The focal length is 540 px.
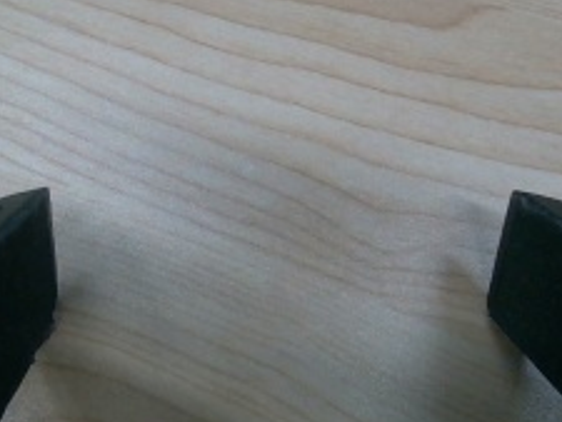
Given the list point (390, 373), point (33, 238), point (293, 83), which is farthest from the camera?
point (293, 83)

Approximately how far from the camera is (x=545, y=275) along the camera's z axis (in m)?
0.084

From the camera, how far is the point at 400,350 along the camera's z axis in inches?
4.04

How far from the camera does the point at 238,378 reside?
0.097 meters

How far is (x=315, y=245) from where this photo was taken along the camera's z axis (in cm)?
11.0

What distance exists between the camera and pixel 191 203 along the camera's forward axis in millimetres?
111

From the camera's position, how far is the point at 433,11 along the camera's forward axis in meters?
0.141

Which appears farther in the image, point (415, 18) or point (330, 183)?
point (415, 18)

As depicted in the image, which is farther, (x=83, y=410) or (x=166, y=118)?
(x=166, y=118)

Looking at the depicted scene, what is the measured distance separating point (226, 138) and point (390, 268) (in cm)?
4.4

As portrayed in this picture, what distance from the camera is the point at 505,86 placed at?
0.132m

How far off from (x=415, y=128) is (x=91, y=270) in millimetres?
76

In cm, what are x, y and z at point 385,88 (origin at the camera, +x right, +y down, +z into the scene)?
(2.4, -2.8, 12.9)

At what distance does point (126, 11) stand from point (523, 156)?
0.327ft

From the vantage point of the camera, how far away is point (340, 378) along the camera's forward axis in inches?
3.91

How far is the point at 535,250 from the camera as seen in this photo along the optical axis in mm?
86

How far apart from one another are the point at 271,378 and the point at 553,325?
45 mm

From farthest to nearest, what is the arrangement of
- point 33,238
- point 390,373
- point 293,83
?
point 293,83, point 390,373, point 33,238

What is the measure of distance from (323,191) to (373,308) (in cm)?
2.6

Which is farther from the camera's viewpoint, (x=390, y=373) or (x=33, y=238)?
(x=390, y=373)

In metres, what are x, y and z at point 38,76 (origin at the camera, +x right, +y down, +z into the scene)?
(-0.057, -0.032, 0.122)

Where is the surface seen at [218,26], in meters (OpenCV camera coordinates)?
(-0.016, -0.046, 0.133)
